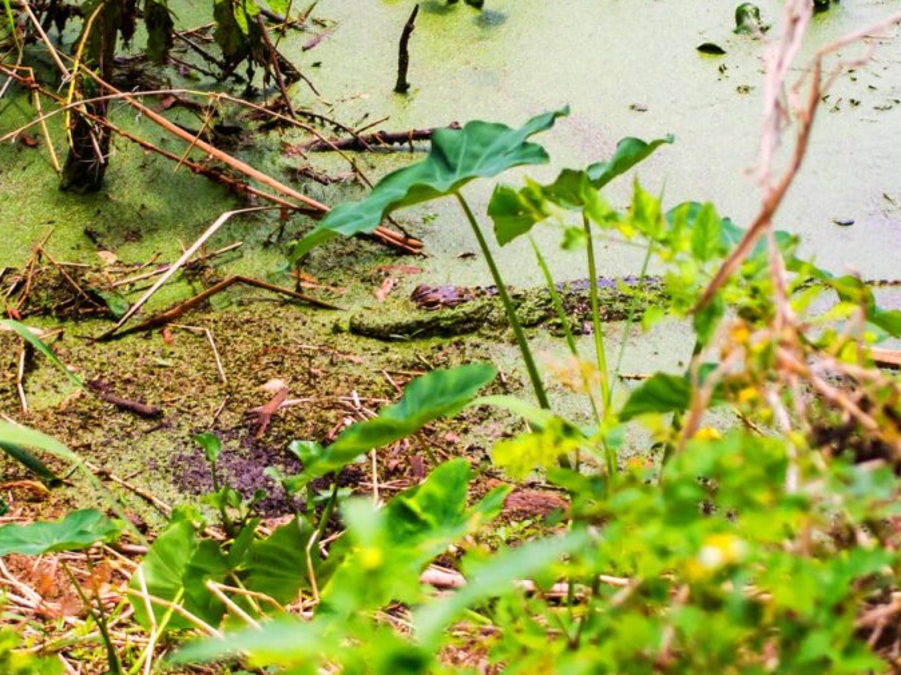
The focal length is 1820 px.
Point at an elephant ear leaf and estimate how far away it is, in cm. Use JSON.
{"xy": [439, 173], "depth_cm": 330.7}
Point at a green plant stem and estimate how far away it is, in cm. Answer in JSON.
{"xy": [508, 308], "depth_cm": 315.7}
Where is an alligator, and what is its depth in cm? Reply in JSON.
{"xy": [572, 297], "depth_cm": 413.6}
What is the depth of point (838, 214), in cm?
429.2
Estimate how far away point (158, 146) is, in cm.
457.4
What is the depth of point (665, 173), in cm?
443.9
